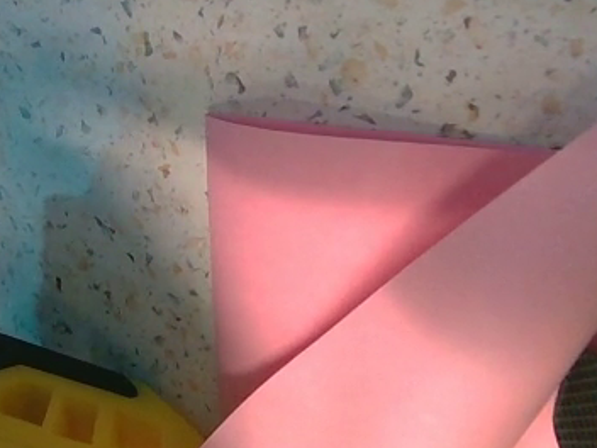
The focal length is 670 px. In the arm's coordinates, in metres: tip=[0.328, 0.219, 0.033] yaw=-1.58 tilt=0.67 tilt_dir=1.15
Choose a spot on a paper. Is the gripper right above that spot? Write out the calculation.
Paper: at (375, 233)
Going straight down, the gripper lands at: (319, 330)
Gap right in the picture ≈ 0.007 m
Gap up in the picture ≈ 0.017 m
Picture right, in the arm's axes = (cos(yaw), sin(yaw)) = (cos(-1.58), sin(-1.58)) = (-0.009, -1.000)
Picture up, in the arm's axes = (-sin(yaw), cos(yaw)) = (1.000, -0.009)
Move = gap right × picture right + gap up × picture up = 0.007 × (-0.009, -1.000) + 0.017 × (1.000, -0.009) = (0.017, -0.007) m
New position = tip + move = (0.328, 0.219) + (0.017, -0.007) = (0.345, 0.212) m
Distance to move = √(0.017² + (-0.007)²) = 0.018 m
Lined up (within 0.02 m)? 0.018 < 0.02, so yes
